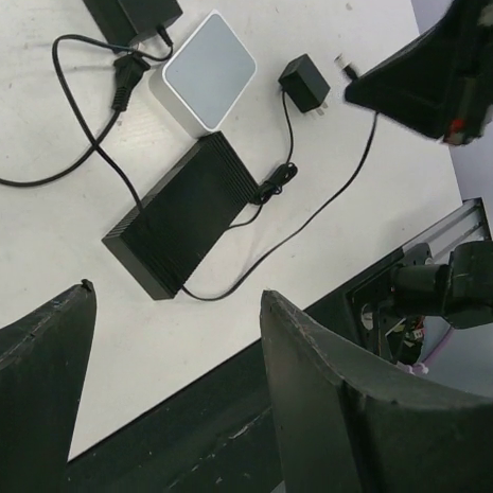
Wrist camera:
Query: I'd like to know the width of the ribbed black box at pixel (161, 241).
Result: 0.067 metres.
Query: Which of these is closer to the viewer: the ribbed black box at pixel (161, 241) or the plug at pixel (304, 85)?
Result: The ribbed black box.
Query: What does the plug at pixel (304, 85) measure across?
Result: 0.042 metres.
